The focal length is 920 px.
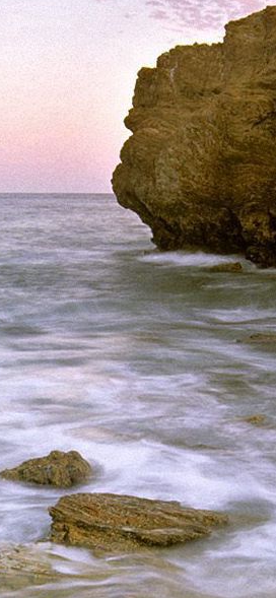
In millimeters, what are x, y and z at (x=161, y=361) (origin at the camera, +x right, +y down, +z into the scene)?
(355, 935, 13573)

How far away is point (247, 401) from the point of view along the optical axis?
34.7 feet

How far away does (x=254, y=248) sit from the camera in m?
23.4

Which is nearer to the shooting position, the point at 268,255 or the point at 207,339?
the point at 207,339

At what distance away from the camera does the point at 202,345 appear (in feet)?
49.2

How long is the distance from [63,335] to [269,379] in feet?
18.1

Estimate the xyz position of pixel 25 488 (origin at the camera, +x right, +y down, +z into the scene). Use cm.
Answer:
(-87, 147, 706)

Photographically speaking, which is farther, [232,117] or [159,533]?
[232,117]

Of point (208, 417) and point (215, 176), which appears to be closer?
point (208, 417)

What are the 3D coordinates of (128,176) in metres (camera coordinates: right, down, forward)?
(-0.27, -3.46, 26.20)

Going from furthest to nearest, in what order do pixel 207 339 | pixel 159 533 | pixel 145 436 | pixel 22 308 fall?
pixel 22 308 → pixel 207 339 → pixel 145 436 → pixel 159 533

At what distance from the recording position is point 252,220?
22847 mm

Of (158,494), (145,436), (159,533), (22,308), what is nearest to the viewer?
(159,533)

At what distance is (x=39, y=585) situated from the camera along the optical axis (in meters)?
5.15

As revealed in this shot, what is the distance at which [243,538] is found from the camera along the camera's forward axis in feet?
20.0

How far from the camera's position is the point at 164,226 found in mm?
26944

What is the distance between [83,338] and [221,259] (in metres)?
10.2

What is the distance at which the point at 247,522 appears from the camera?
6446 mm

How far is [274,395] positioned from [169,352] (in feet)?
12.2

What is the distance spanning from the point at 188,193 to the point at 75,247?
51.7 feet

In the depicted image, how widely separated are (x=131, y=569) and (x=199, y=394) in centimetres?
574

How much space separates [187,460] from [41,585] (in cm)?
309

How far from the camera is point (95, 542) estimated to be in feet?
18.9
